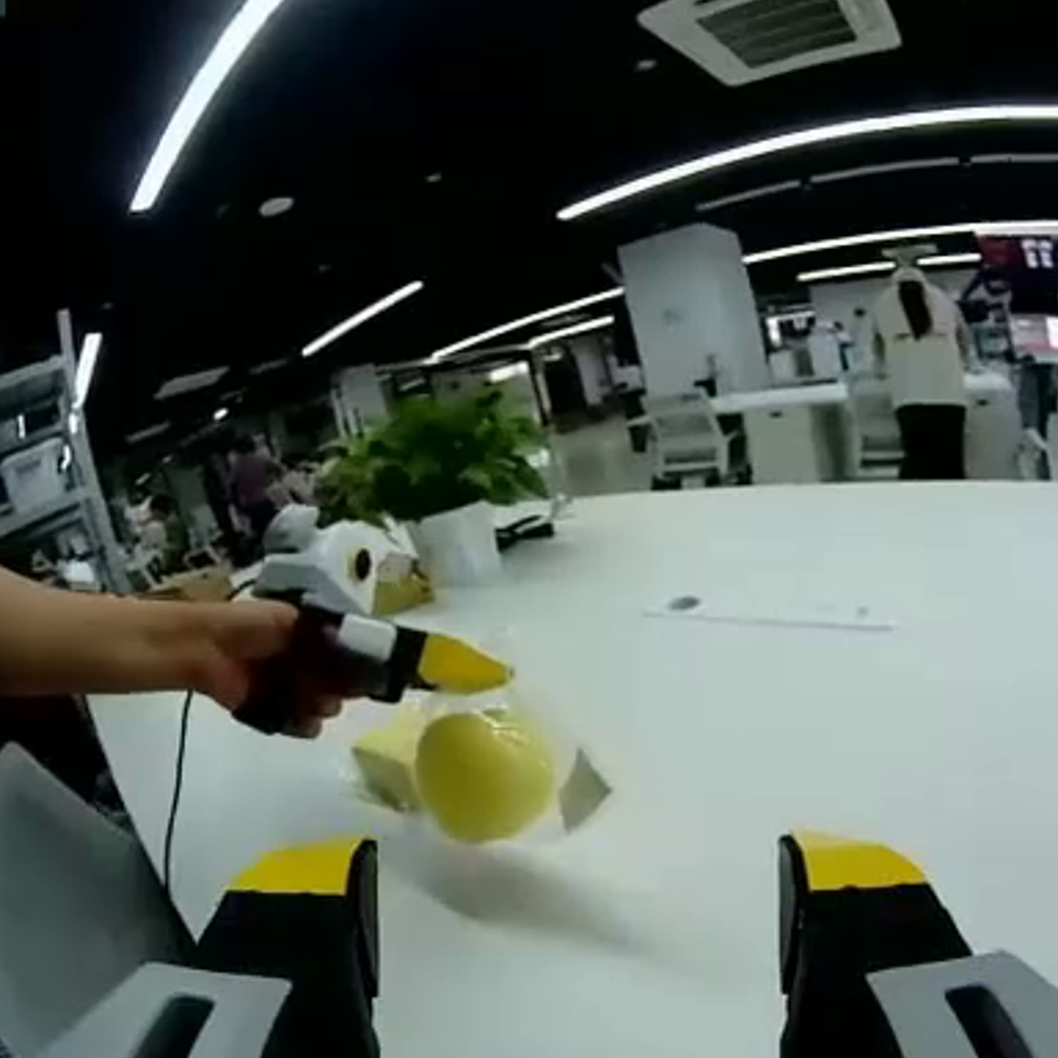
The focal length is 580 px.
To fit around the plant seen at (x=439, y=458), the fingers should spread 18.4 cm.
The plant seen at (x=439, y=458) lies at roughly 87.6 cm from the camera.
